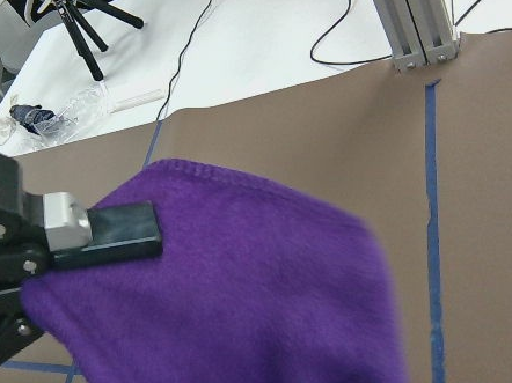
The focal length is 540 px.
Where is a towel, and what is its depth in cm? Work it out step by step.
Position in the image: (248, 341)
Edges: (24, 308), (394, 308)
Apparent size = 394 - 24 = 370 px
Real size ~ 13.8 cm
Distance = focal length * real size / apparent size = 540 * 13.8 / 370 = 20.1 cm
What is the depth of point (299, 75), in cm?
90.3
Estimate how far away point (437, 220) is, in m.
0.498
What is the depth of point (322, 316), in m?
0.198
